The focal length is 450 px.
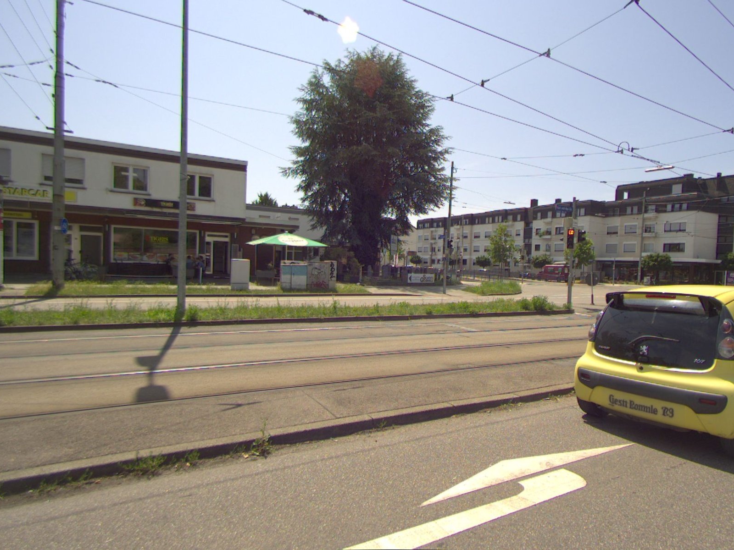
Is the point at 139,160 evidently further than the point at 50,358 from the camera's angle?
Yes

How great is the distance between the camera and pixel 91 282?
19.1 meters

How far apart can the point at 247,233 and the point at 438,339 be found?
79.4ft

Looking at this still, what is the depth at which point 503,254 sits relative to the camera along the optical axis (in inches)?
3006

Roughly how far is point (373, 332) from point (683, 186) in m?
71.8

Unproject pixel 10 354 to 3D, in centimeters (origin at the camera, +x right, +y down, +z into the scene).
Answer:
(-506, 109, 678)

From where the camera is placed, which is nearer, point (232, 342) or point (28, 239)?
point (232, 342)

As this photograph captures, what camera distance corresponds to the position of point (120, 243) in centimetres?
3094

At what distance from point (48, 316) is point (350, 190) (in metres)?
28.9

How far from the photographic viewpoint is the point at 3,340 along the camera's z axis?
25.7 feet

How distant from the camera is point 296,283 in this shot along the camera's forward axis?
2306 centimetres

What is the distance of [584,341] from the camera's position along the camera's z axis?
470 cm

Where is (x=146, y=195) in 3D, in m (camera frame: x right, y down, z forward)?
(-11.82, -4.08, 25.14)

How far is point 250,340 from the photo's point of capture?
8307 millimetres

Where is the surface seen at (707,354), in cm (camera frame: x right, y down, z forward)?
(290, 65, 365)

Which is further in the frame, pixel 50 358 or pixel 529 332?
pixel 529 332

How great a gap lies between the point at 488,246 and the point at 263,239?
5871 centimetres

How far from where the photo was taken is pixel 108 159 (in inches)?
963

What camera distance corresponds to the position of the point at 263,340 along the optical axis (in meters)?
8.34

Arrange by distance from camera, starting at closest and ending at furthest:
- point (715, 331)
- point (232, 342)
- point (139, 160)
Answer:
1. point (715, 331)
2. point (232, 342)
3. point (139, 160)

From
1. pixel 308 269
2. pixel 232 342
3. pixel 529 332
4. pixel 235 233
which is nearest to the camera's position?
pixel 232 342

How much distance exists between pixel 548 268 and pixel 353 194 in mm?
40723

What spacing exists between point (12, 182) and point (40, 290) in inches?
348
